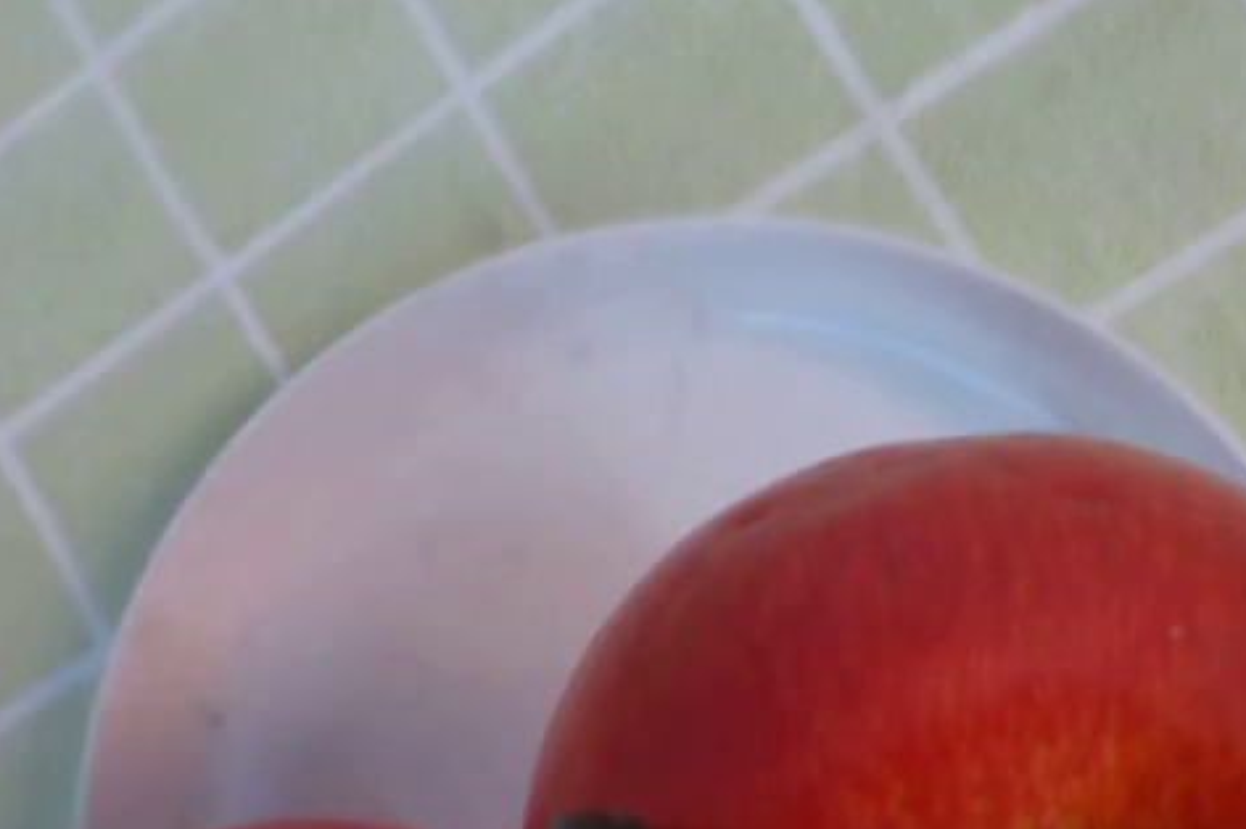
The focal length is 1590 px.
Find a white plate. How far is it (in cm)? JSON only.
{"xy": [376, 595], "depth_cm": 25.1}
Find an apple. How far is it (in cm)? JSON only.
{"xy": [967, 722], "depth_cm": 10.9}
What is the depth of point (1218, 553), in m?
0.12
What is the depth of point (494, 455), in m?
0.24
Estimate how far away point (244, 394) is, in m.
0.26
